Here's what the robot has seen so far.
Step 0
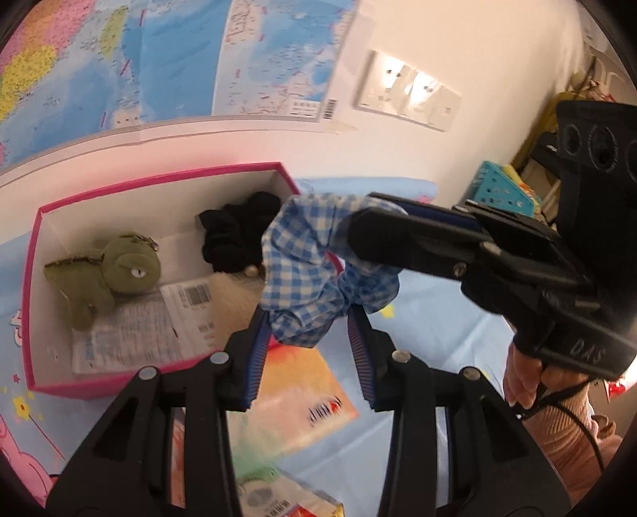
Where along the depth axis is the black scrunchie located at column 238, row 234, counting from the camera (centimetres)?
24.4
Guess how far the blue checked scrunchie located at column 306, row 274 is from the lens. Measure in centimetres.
9.9
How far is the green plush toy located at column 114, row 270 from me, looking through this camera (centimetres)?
16.8
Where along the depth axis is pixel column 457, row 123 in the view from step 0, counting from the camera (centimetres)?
39.0
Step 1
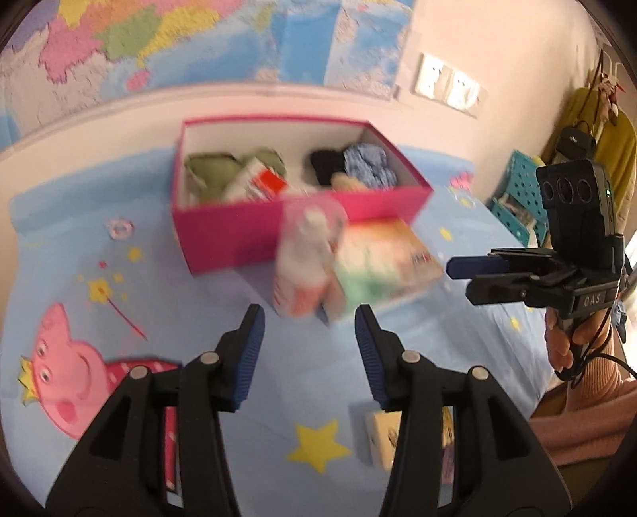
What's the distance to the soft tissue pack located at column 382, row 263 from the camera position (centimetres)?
21.5
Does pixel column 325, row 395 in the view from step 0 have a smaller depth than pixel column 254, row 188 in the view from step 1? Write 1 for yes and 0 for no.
1
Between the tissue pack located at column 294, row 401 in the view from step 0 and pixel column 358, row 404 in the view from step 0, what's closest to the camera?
tissue pack located at column 294, row 401 in the view from step 0
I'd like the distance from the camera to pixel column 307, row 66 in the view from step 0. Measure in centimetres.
20.9
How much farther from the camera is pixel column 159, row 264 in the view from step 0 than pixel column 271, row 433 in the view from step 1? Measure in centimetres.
6.2
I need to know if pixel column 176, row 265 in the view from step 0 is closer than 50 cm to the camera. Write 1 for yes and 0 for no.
1
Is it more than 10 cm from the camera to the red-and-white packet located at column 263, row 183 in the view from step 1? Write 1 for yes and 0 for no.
1
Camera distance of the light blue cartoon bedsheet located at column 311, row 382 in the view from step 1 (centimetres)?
18.6
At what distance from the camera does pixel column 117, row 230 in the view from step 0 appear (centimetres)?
20.7
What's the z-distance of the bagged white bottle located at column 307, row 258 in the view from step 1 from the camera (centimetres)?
16.9
